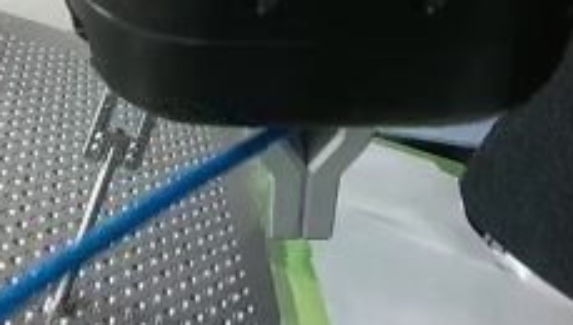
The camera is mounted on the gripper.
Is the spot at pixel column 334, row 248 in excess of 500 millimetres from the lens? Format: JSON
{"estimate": true}
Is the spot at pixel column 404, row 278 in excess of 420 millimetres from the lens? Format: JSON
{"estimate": true}
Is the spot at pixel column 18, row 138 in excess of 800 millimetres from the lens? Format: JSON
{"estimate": false}
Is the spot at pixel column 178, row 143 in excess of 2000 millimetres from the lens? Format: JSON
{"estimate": false}
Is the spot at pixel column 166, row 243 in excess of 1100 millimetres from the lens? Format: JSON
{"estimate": false}
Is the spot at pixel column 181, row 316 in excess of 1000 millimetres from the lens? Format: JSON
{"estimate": false}
